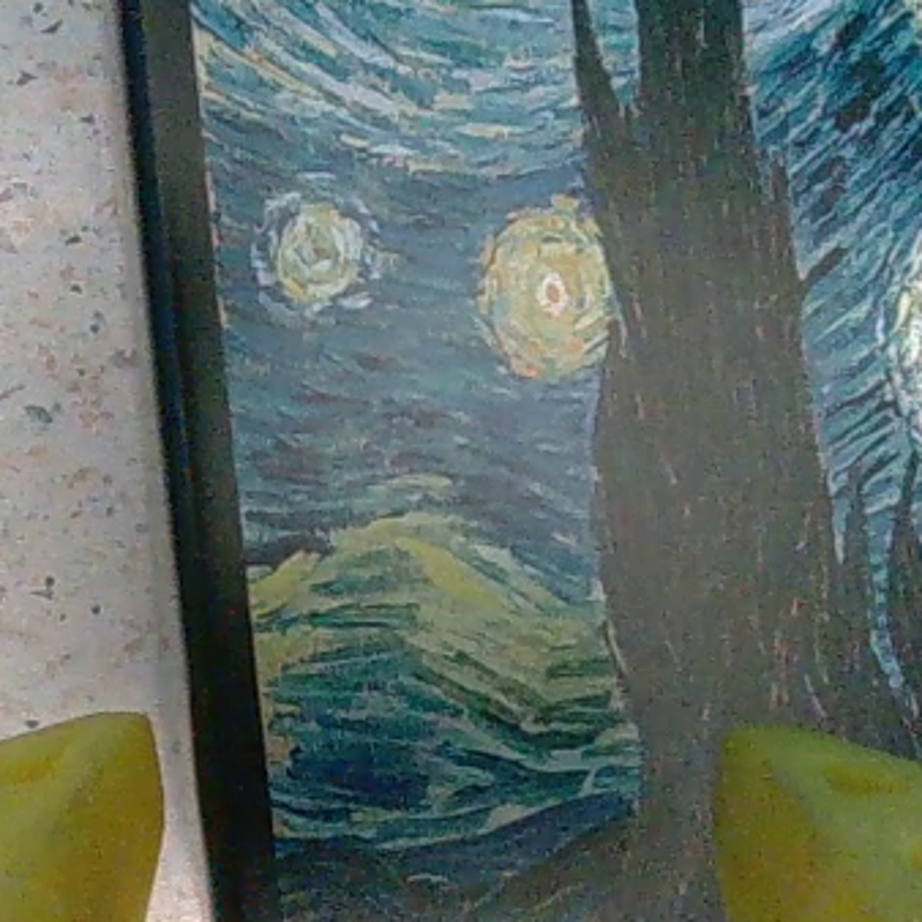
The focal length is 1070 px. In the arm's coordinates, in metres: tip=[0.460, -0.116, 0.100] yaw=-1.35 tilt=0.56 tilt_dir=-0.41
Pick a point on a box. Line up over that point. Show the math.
Box: pixel (694, 282)
Where the gripper would land: (405, 746)
Error right in the image ≈ 0.027 m
Error up in the image ≈ 0.044 m
Image right, in the arm's axes = (cos(yaw), sin(yaw)) = (cos(-1.35), sin(-1.35)) = (0.219, -0.976)
Image up, in the arm's axes = (-sin(yaw), cos(yaw)) = (0.976, 0.219)
Move = error right × image right + error up × image up = 0.027 × (0.219, -0.976) + 0.044 × (0.976, 0.219) = (0.049, -0.017) m
Goal = tip + move = (0.460, -0.116) + (0.049, -0.017) = (0.509, -0.133) m
Length of the move = √(0.049² + (-0.017)²) = 0.052 m
Lined up before the move (within 0.02 m)? 0.052 ≥ 0.02, so no
